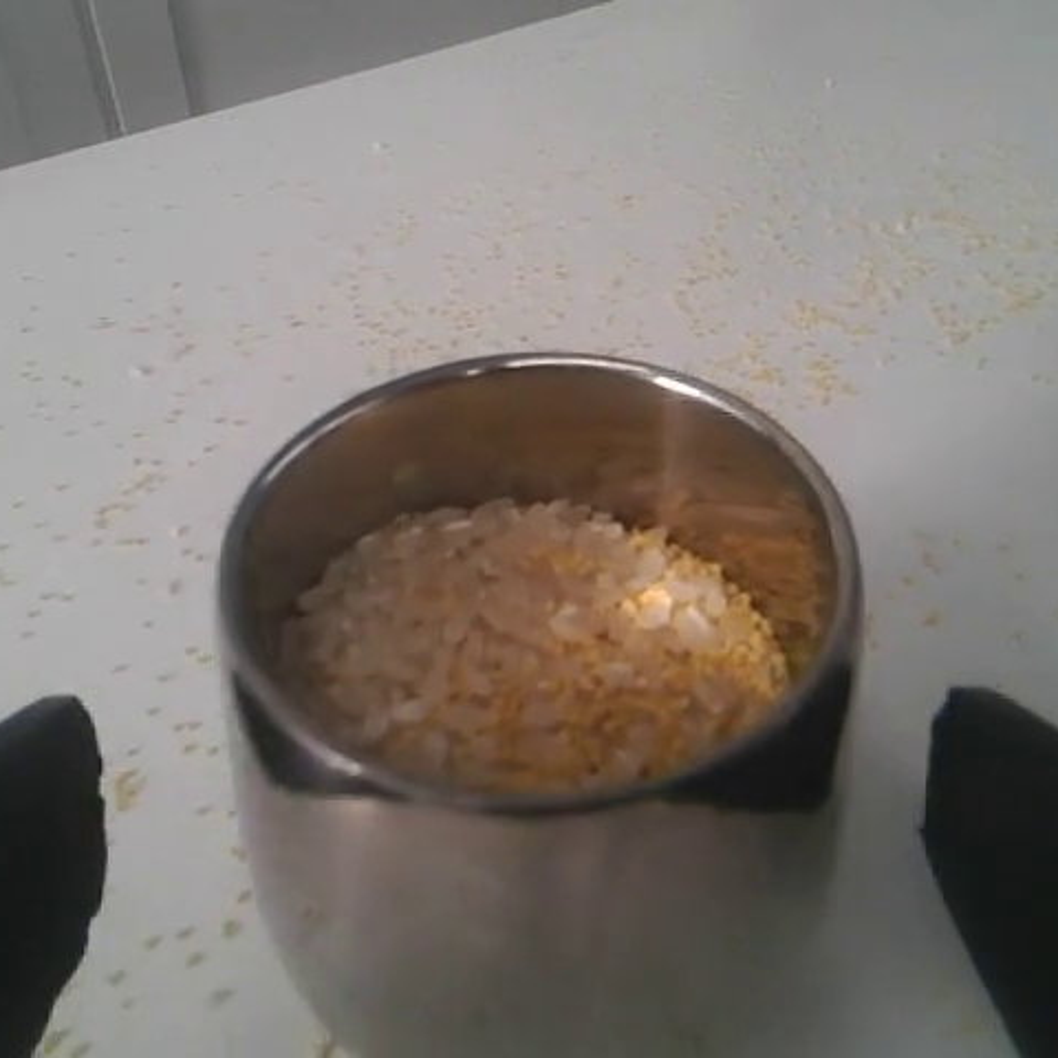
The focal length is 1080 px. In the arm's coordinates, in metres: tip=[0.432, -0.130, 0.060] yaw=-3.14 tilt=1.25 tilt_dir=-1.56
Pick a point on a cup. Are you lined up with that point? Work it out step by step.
Cup: at (549, 904)
Spot straight below the gripper: (515, 772)
Error right in the picture: about 0.003 m
Error up in the picture: about -0.021 m
Picture right, in the arm's axes = (cos(yaw), sin(yaw)) = (cos(-3.14), sin(-3.14)) = (-1.000, -0.002)
Picture up, in the arm's axes = (-sin(yaw), cos(yaw)) = (0.002, -1.000)
Move = error right * picture right + error up * picture up = 0.003 * (-1.000, -0.002) + (-0.021) * (0.002, -1.000) = (-0.003, 0.021) m
Target = tip + move = (0.432, -0.130) + (-0.003, 0.021) = (0.429, -0.109) m
Length of the move = sqrt((-0.003)^2 + 0.021^2) = 0.021 m
Lined up (within 0.02 m)? 0.021 >= 0.02, so no
